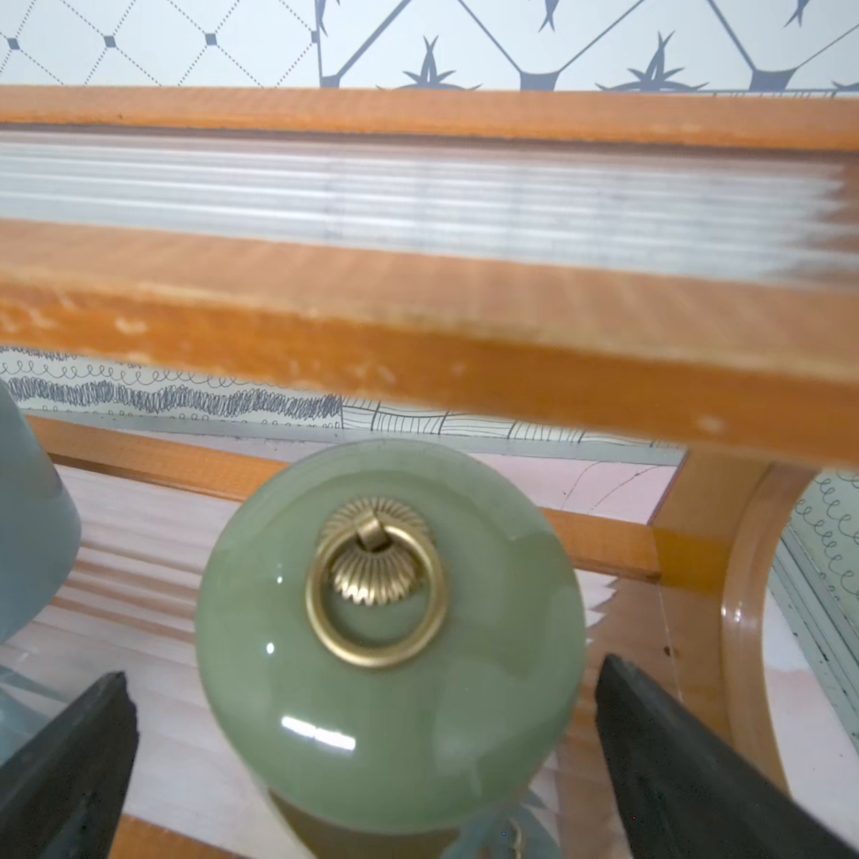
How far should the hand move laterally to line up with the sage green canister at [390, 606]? 0.4 centimeters to the right
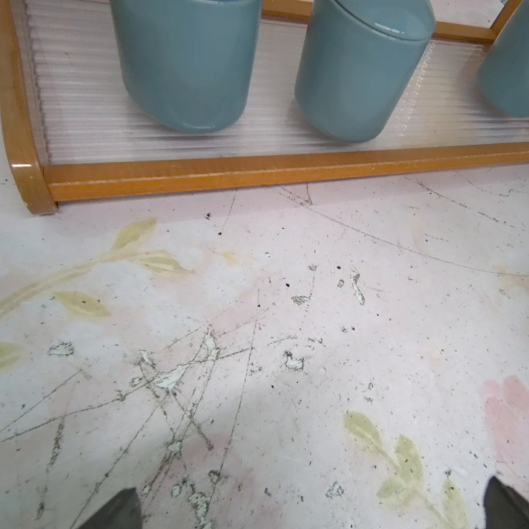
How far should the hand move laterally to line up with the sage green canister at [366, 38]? 2.9 centimeters to the right
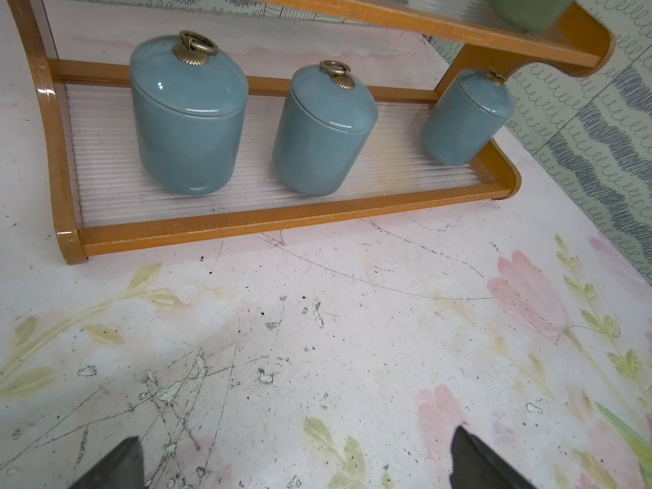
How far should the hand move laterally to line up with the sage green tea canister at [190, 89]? 6.7 centimeters to the left
